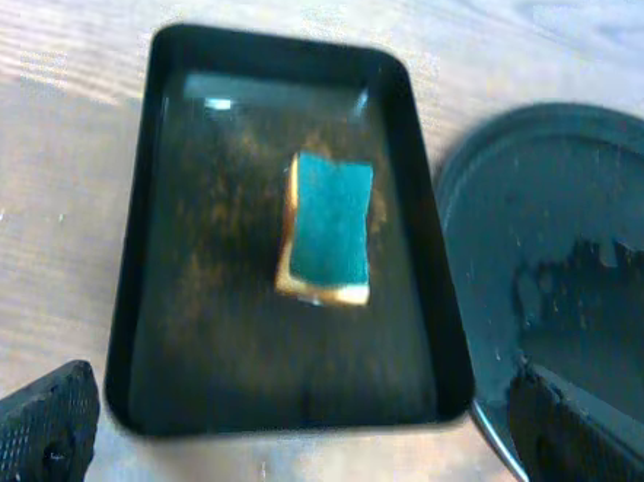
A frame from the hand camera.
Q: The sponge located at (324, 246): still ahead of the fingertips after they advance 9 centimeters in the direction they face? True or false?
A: True.
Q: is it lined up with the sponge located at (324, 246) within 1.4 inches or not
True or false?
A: False.
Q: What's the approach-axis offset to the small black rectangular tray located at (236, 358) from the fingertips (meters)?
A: Estimated 0.131 meters.
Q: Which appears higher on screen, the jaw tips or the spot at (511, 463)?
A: In the photo, the jaw tips appear higher than the spot at (511, 463).
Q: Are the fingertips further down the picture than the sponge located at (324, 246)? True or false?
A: True.
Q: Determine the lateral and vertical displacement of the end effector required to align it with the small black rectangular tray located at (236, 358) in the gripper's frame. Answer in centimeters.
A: The in-plane displacement from the gripper axis to the small black rectangular tray located at (236, 358) amounts to 3.7 centimeters left and 11.2 centimeters down.
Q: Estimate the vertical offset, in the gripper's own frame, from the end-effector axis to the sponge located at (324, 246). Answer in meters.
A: The up/down offset of the sponge located at (324, 246) from the tool axis, in gripper coordinates, is 0.063 meters down.
